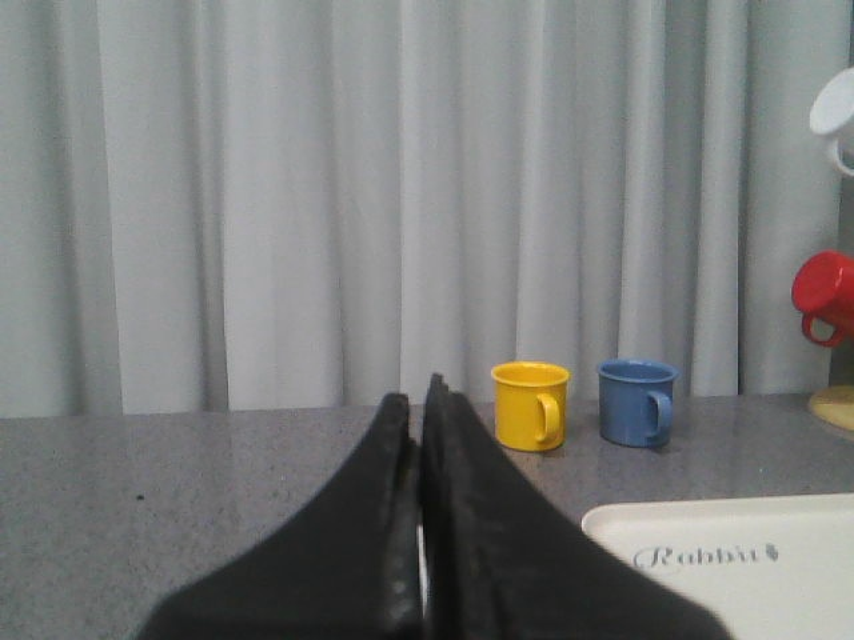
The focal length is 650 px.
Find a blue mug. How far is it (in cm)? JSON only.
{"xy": [635, 387], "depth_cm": 60.3}
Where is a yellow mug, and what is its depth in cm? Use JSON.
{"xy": [529, 387], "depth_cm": 59.3}
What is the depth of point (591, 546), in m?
0.071
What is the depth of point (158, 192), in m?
0.718
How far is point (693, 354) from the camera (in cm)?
78.9
